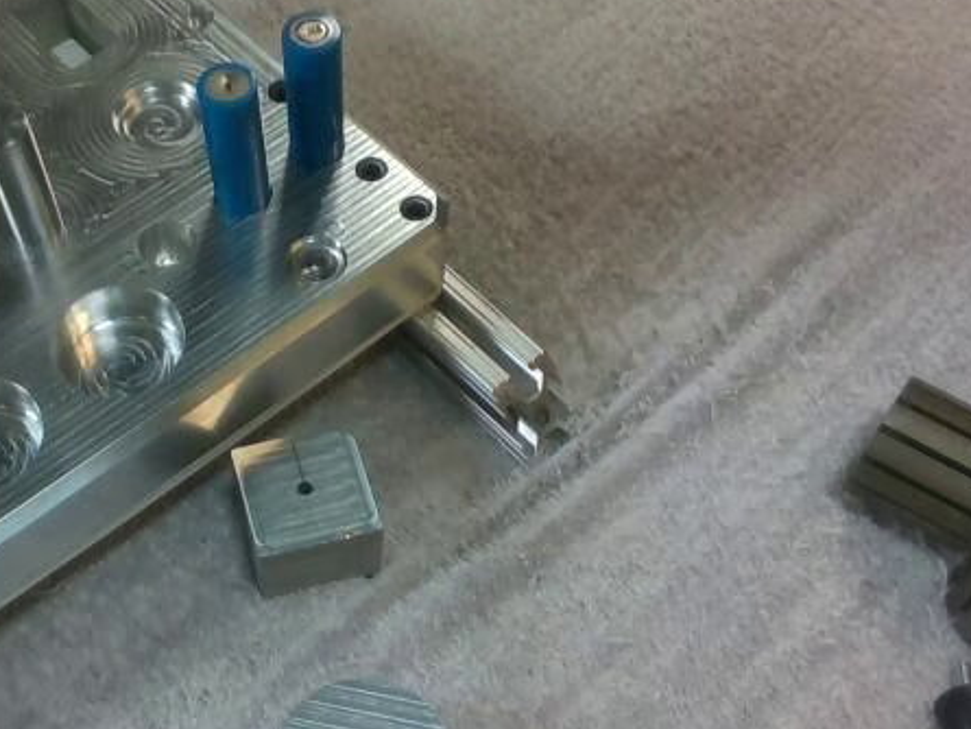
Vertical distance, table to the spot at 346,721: 0.03 m.
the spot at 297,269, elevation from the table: 0.06 m.
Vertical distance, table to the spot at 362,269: 0.06 m.
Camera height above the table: 0.38 m.
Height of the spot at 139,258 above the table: 0.06 m.
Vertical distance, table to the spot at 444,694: 0.00 m.
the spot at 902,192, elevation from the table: 0.00 m.
